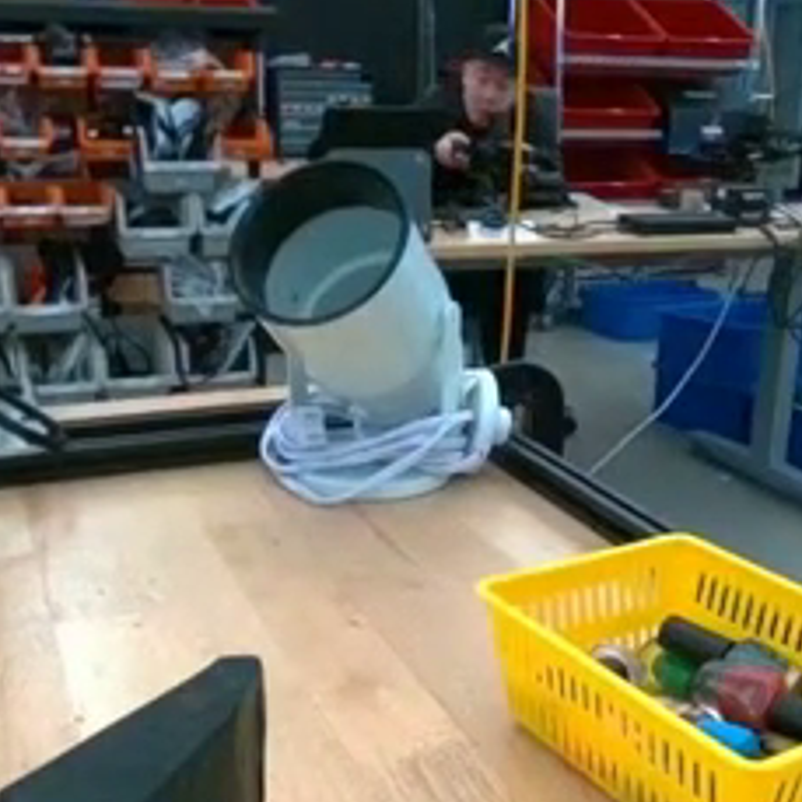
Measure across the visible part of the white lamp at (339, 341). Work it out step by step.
Physical size ≈ 19.8 cm
Endpoints: (264, 191), (414, 491)
Size in pixels = sqrt((414 - 264)^2 + (491 - 191)^2) = 335 px
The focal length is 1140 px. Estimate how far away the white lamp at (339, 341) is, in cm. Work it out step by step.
Depth = focal length * physical size / size in pixels = 1140 * 19.8 / 335 = 67.4 cm
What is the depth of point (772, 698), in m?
0.414
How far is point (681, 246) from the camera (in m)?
2.460
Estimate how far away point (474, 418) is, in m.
0.699
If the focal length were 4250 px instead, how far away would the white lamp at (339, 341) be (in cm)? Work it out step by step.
Depth = focal length * physical size / size in pixels = 4250 * 19.8 / 335 = 251.2 cm
